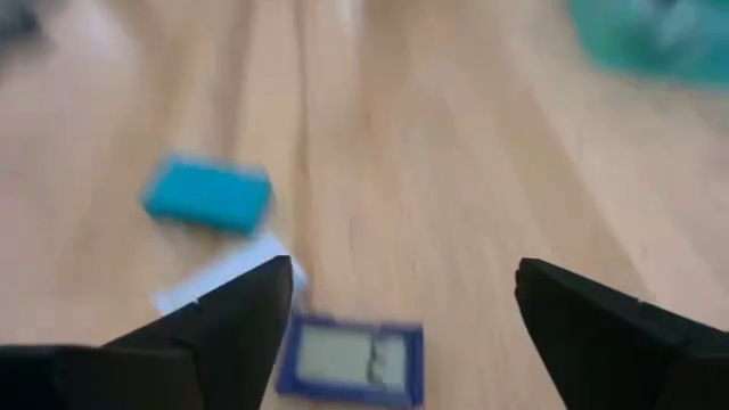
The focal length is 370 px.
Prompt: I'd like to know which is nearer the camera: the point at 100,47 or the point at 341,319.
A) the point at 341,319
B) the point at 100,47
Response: A

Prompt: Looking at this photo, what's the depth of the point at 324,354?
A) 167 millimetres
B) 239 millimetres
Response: A

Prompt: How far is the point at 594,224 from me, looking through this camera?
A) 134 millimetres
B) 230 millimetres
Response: B

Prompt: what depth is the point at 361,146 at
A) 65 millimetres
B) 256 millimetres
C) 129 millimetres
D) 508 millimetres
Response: B

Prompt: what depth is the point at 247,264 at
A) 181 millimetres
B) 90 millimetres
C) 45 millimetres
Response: A

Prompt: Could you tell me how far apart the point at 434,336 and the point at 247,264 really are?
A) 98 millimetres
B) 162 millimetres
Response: A

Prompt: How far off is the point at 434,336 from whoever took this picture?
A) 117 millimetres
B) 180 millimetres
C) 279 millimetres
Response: B

